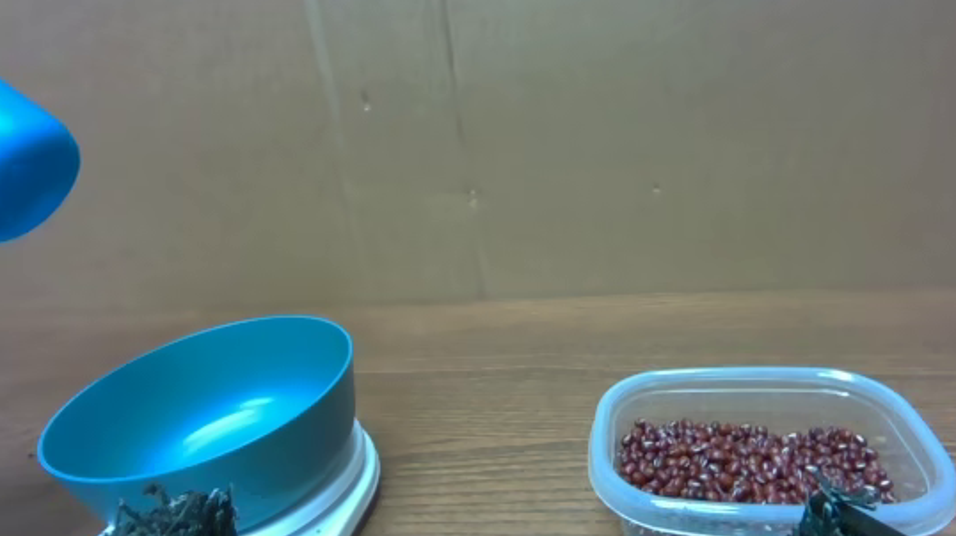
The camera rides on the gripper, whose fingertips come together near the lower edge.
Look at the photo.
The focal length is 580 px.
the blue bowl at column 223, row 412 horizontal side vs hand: Left.
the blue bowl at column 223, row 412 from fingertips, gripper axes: Left 21.0 cm / down 16.0 cm / forward 26.3 cm.
